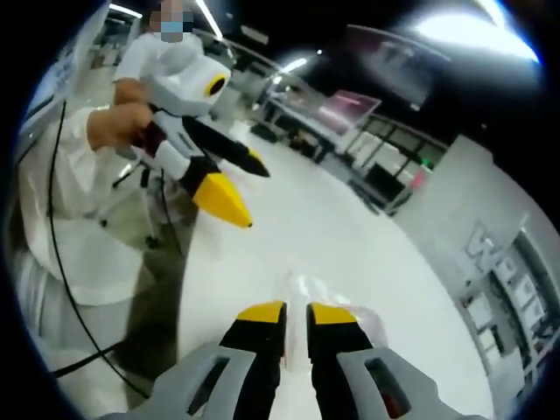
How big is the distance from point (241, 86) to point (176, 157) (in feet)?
17.459

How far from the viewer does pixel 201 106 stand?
15.2 centimetres

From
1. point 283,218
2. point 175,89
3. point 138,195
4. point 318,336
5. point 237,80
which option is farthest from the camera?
point 237,80

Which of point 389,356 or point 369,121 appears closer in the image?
point 389,356

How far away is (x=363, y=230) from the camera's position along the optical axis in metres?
0.463

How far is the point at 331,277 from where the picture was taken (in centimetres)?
21.9

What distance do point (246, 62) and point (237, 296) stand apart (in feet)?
12.675

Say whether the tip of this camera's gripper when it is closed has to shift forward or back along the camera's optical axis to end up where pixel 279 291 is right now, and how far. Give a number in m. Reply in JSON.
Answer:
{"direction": "forward", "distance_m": 0.028}

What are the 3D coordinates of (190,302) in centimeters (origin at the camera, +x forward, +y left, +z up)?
(9.9, 6.7, -5.5)

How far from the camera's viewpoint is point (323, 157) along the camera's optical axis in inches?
34.07

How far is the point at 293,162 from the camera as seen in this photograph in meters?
0.556

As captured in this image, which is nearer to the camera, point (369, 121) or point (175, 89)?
point (175, 89)

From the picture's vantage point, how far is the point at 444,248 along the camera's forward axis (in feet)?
6.423

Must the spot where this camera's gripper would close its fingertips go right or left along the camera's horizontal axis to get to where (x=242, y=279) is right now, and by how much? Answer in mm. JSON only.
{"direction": "left", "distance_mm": 52}

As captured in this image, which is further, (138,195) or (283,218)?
(138,195)

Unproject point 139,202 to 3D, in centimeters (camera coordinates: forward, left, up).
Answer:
(81.0, 90.0, 9.3)

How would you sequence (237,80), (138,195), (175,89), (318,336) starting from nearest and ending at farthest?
(318,336) → (175,89) → (138,195) → (237,80)

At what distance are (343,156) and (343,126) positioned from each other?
214.6 centimetres

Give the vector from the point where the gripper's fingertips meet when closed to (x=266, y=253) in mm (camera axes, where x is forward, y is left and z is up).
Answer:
(57, 38, 20)

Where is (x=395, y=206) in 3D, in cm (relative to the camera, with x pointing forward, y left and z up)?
(263.0, -164.8, 18.3)

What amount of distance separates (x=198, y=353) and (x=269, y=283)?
0.343ft

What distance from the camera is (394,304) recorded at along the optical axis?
0.266 meters

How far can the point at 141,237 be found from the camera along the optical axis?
72.1 cm

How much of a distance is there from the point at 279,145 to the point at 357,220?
0.375 meters

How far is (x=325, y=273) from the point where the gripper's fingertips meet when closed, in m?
0.099

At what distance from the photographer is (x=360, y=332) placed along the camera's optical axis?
6.8 centimetres

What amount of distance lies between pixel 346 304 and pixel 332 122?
2.402 feet
